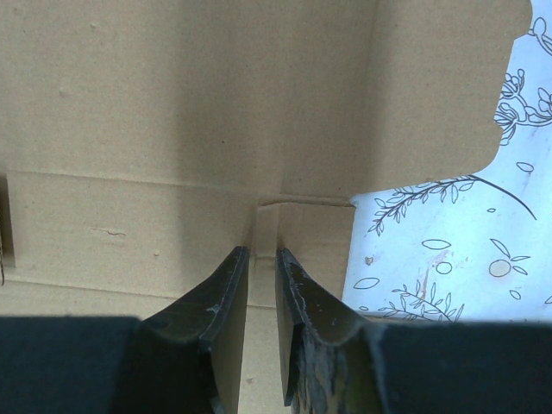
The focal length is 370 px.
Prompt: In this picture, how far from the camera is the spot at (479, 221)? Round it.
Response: Close to 15 centimeters.

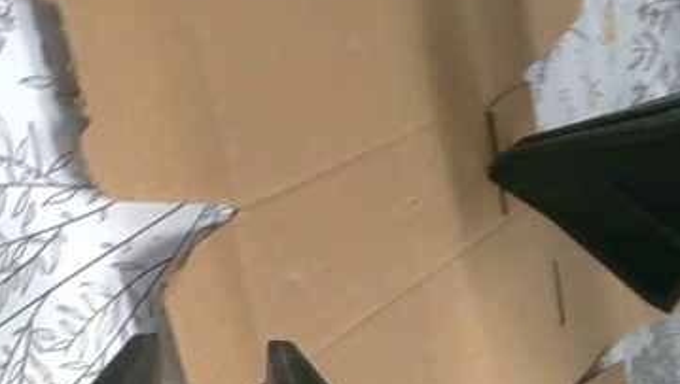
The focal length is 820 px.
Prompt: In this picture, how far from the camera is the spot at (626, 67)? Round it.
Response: Close to 43 centimeters.

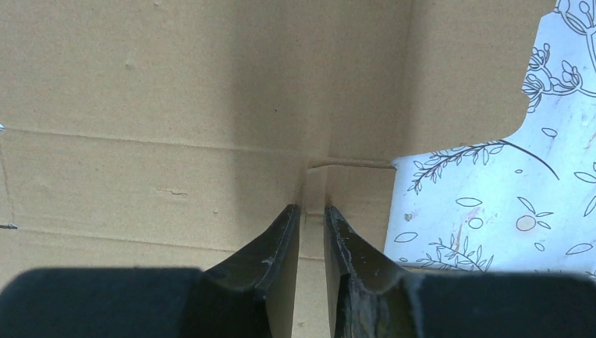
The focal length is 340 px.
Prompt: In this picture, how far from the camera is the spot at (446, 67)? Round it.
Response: Close to 13 centimeters.

